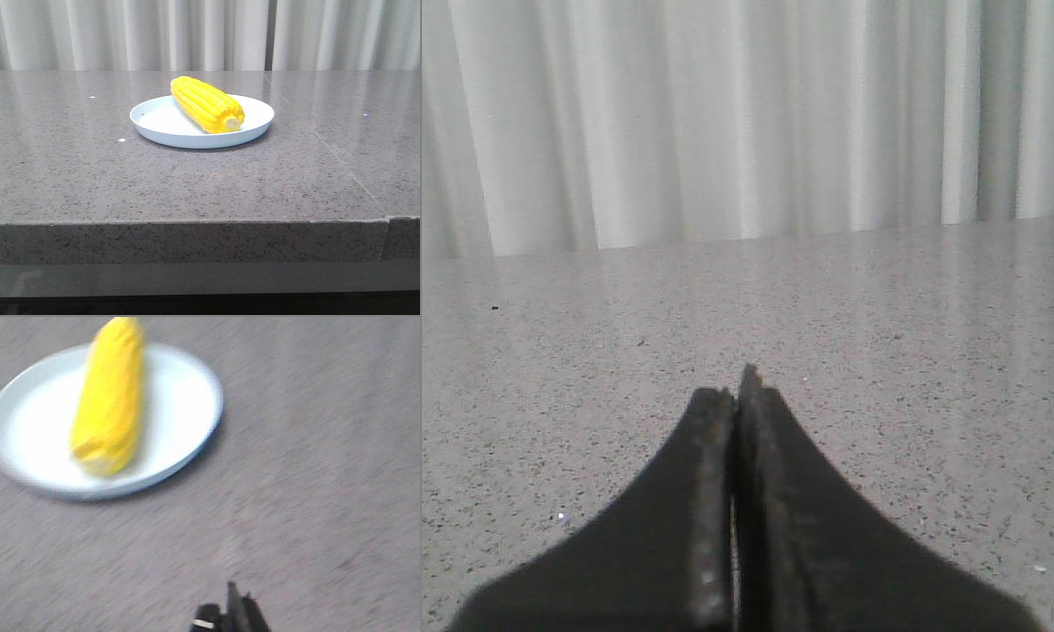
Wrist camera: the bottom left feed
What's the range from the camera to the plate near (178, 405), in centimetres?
48.6 centimetres.

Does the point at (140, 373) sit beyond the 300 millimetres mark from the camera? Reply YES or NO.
YES.

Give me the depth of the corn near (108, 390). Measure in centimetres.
42.8 centimetres.

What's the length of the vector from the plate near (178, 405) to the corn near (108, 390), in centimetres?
7.7 centimetres.

